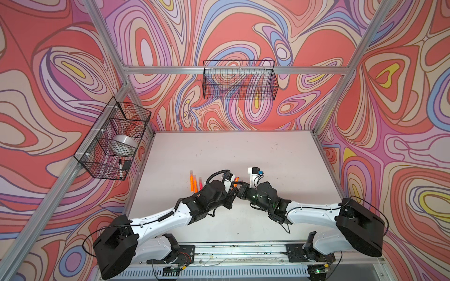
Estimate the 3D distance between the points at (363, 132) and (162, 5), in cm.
109.5
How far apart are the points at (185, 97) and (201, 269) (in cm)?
91.0
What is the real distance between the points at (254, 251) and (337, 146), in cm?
77.8
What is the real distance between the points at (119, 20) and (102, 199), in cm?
80.0
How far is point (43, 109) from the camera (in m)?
0.521
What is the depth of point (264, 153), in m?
1.116
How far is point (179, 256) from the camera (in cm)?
73.3
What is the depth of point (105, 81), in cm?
80.2
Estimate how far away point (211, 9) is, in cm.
75.5
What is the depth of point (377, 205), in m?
0.765
